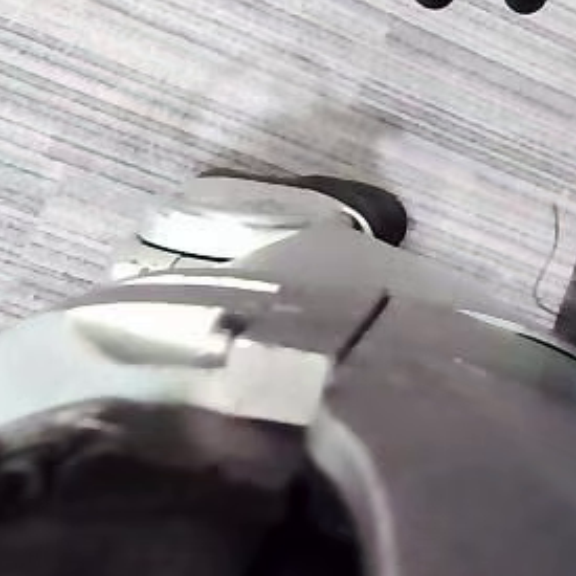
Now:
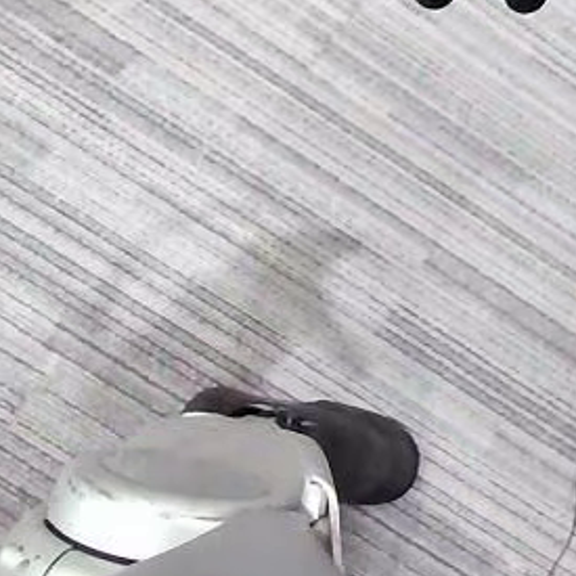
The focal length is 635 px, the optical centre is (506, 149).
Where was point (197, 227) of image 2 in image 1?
[155, 31]
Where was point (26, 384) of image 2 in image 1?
[40, 190]
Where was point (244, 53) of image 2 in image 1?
out of view
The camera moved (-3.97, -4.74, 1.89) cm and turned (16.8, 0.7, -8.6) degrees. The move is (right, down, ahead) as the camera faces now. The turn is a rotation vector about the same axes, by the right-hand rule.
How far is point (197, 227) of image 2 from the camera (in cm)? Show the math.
Same point in image 1: (155, 31)
Lens distortion: small
With the camera's turn undone = (155, 31) rotated by (-16.8, -0.7, 8.6) degrees = (160, 167)
Disparity in y = 167 - 227 = -60 px
Pixels from centre = 167 - 149 = 18 px
Depth = (focal length × move down - pixels from centre × move ahead) / disparity = (635 × (-4.74) - 18 × 1.89) / (-60) = (-3009.9 - 34.02) / (-60) = -3043.92 / (-60) = 50.7 cm
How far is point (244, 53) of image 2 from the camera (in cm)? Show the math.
Same point in image 1: out of view, so can't triangulate
Depth ≈ 56.6 cm
